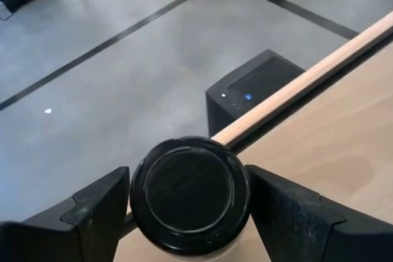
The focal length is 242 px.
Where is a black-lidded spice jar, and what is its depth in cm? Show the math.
Location: (190, 194)
Endpoints: (130, 196), (249, 196)
Size in the image = 249 - 130 = 119 px
Physical size ≈ 4.3 cm
Distance = focal length * physical size / size in the image = 242 * 4.3 / 119 = 8.7 cm
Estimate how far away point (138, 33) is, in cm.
170.2
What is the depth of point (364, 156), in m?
0.177
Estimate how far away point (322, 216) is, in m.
0.061
